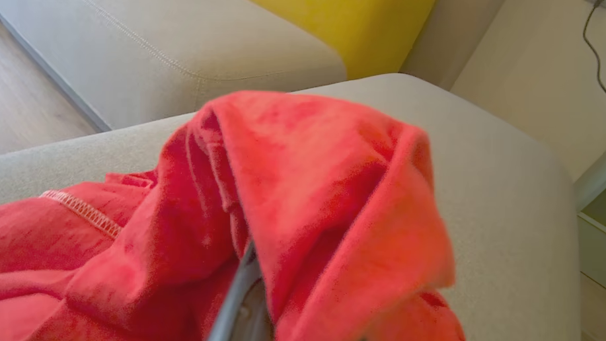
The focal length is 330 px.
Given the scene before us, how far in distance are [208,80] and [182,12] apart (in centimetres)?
19.9

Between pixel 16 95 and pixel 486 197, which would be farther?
pixel 16 95

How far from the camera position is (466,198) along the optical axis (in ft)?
1.215

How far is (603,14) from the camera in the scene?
2.855 ft

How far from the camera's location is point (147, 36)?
50.1 centimetres

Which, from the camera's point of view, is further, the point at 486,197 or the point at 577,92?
the point at 577,92

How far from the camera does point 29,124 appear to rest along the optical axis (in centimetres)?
71.5

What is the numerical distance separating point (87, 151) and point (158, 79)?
28.3 centimetres

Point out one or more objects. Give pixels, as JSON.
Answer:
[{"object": "clothing", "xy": [312, 186]}]

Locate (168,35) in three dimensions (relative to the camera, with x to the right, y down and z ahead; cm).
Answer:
(-22.0, -22.1, 51.1)

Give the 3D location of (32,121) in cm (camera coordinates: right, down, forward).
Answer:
(-64.3, -11.5, 72.4)

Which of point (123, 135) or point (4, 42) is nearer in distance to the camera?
point (123, 135)

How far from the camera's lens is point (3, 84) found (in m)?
0.776

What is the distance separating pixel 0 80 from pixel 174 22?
628 mm

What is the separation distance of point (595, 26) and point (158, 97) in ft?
3.740

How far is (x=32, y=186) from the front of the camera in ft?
0.691

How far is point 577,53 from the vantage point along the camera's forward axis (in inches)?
36.53

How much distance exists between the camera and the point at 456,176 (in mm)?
403
